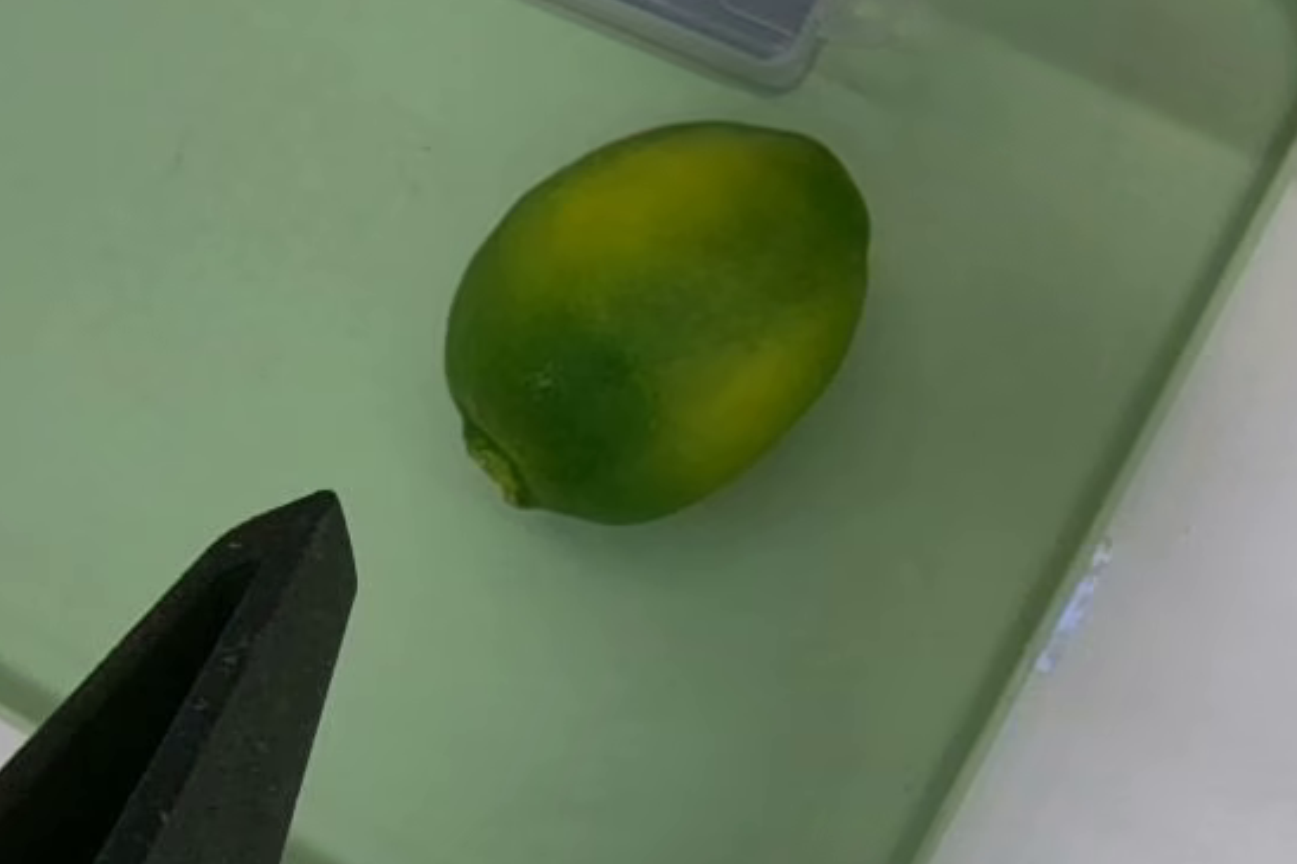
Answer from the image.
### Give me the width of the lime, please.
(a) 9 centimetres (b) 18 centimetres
(a)

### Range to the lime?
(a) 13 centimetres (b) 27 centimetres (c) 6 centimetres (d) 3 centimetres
(b)

